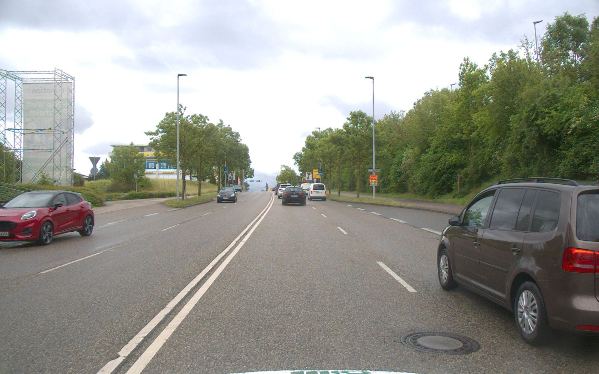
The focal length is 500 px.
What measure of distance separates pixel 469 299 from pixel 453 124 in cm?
3543

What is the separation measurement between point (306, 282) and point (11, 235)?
1078 cm

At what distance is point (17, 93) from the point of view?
133 feet

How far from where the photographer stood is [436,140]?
4013 cm

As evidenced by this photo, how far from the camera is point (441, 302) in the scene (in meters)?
6.74

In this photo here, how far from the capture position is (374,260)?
10.3 meters

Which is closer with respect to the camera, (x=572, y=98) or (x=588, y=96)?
(x=572, y=98)

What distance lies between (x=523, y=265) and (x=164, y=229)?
15385 millimetres

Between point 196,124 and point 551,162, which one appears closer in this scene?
point 551,162

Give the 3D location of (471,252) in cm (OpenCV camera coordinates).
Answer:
(226, 88, 678)

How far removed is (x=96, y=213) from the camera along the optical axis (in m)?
17.5

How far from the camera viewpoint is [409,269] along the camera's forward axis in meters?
9.31

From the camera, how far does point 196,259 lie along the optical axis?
1050 cm

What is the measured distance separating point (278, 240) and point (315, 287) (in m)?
6.24

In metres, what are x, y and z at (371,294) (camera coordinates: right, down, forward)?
(0.96, 1.50, 7.18)

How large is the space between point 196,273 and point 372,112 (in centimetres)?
3632

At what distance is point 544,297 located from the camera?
15.8 ft

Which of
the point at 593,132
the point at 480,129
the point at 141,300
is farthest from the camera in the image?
the point at 480,129

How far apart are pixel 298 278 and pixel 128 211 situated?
1036 inches

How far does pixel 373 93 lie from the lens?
143 feet

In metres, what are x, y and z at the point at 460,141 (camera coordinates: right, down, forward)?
(12.59, -3.26, 40.52)

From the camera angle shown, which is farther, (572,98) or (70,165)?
(70,165)

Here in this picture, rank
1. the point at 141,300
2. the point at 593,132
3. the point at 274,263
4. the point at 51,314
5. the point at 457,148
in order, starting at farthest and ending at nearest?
the point at 457,148
the point at 593,132
the point at 274,263
the point at 141,300
the point at 51,314
